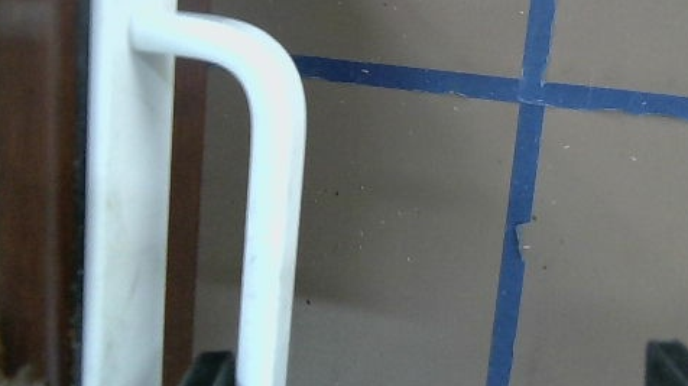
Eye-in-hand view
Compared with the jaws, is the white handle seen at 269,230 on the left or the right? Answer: Left
